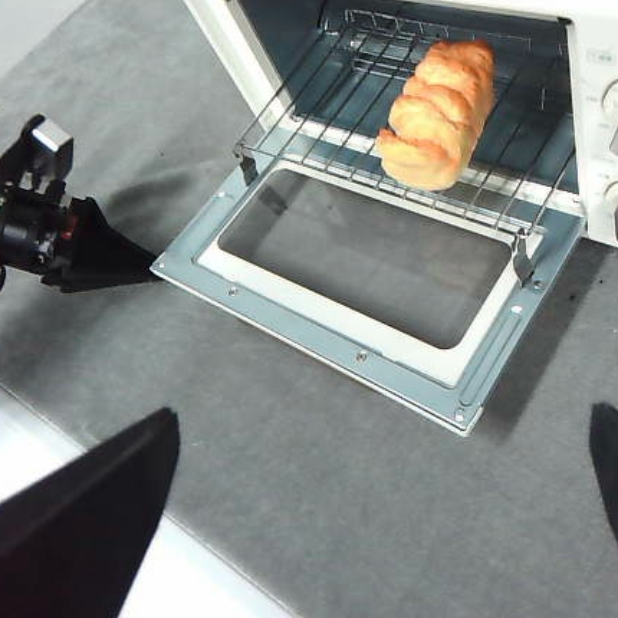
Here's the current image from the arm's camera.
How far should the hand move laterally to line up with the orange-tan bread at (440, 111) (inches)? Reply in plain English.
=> The side-to-side move that centers the gripper on the orange-tan bread at (440, 111) is 1.4 in right.
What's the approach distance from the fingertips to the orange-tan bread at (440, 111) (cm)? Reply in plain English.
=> Along the tool axis, the orange-tan bread at (440, 111) sits beyond the tool tip by 30.8 cm.
